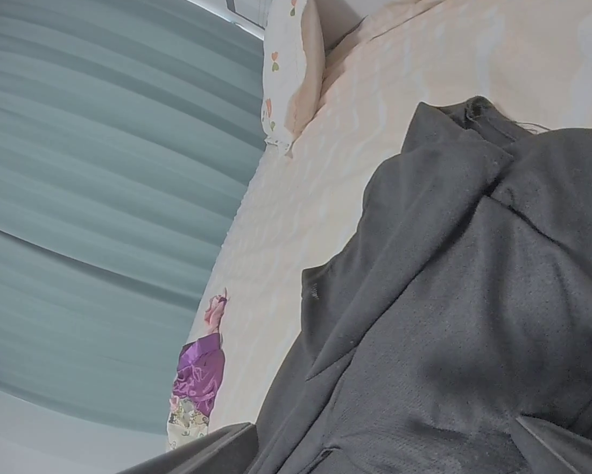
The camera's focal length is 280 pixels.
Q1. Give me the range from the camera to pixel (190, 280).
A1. 71.5 inches

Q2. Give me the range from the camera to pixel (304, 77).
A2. 22.6 inches

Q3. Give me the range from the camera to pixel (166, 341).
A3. 75.4 inches

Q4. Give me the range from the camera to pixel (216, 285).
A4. 41.7 inches

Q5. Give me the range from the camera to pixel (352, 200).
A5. 10.6 inches

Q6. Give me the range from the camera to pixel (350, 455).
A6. 4.8 inches

